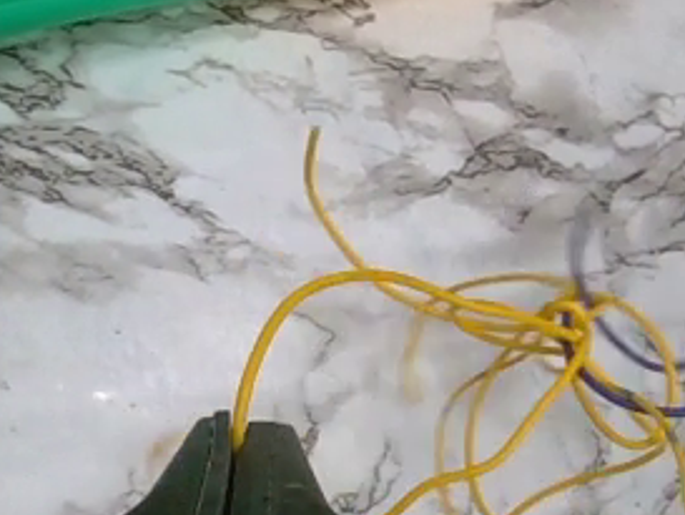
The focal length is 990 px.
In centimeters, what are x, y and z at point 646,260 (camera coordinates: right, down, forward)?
(10.4, 0.1, 34.6)

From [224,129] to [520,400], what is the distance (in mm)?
123

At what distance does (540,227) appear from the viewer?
327 millimetres

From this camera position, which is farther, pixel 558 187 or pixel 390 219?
pixel 558 187

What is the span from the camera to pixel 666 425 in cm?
33.1

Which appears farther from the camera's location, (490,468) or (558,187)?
(558,187)

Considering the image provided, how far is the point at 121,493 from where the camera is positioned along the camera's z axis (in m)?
0.24

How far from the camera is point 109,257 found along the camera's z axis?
256mm

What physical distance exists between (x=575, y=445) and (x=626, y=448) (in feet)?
0.07

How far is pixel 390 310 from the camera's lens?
0.961ft

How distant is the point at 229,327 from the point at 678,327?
0.17 metres

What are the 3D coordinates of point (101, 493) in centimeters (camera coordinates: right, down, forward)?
(-6.1, 5.9, 24.1)

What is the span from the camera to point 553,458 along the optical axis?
308 millimetres

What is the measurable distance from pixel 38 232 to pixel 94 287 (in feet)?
0.07

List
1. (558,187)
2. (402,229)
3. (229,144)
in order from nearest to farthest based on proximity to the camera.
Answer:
(229,144)
(402,229)
(558,187)

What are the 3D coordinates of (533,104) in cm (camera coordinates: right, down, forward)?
(6.4, -5.1, 33.8)

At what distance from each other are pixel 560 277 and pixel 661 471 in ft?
0.24

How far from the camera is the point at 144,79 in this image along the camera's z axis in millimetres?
273

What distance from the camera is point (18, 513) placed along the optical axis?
23.0 centimetres

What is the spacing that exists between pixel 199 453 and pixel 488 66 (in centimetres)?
23.6

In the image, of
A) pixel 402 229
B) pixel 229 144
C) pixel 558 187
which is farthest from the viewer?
pixel 558 187

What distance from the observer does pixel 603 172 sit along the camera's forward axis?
346mm
